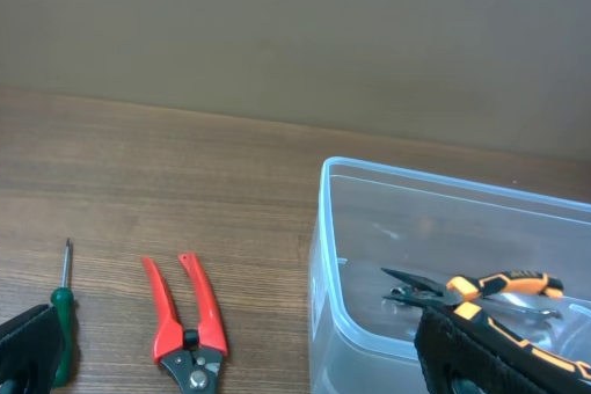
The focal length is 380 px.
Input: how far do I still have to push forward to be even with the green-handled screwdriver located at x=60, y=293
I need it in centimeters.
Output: About 14cm, forward only.
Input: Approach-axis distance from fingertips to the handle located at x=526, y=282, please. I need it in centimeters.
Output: Around 17cm to go.
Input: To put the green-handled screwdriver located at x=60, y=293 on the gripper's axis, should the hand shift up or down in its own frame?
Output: The gripper should go down.
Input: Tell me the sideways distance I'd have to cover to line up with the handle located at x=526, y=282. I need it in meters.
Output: It's 0.23m to the right.
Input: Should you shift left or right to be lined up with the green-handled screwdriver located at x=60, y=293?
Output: Should be left.
